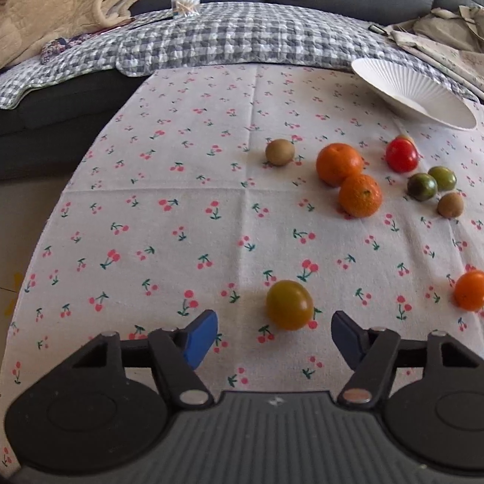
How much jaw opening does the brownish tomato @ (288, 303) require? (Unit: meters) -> Approximately 0.030 m
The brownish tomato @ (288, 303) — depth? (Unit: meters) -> Approximately 0.165 m
